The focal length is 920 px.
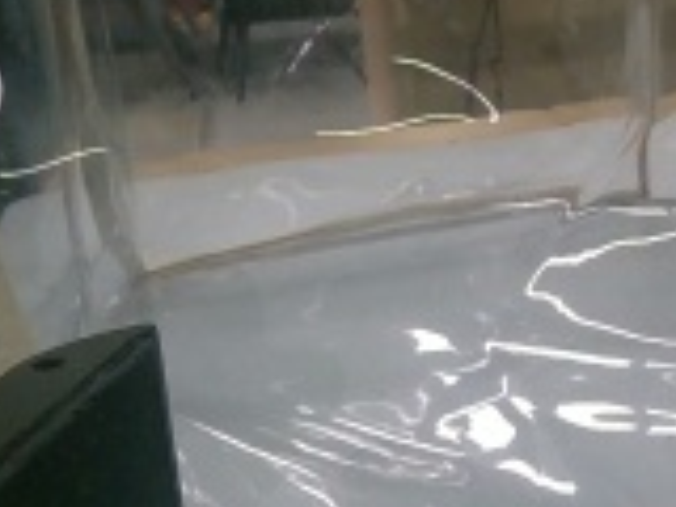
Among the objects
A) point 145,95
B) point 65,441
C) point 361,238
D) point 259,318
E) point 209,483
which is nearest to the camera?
point 65,441

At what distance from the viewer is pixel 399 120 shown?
1.453ft

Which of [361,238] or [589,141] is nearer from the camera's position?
[361,238]

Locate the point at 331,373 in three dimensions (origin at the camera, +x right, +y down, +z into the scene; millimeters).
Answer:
(-1, 36, 280)

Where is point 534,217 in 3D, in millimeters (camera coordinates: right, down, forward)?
(78, -15, 362)

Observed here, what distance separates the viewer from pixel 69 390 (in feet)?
0.27

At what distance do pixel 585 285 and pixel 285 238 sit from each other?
11.9 cm

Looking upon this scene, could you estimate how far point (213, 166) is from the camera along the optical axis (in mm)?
454

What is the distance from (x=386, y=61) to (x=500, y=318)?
6.87 inches

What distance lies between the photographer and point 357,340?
294 millimetres

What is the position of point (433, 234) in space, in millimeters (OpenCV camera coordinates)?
(38, -7, 359)

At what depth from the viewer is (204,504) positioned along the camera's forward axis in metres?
0.24

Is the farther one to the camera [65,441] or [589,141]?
[589,141]

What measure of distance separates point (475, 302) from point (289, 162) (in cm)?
16.7

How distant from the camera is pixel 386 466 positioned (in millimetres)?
236

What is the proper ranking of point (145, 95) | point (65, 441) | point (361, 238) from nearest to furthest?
point (65, 441), point (361, 238), point (145, 95)

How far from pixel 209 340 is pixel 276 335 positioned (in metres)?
0.02

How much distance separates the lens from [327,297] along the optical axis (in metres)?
0.32

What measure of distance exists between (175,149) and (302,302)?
0.495 feet

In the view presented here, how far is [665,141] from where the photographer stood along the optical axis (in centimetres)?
43.5

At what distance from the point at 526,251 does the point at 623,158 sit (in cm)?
11.2

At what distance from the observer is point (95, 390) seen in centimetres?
8.3
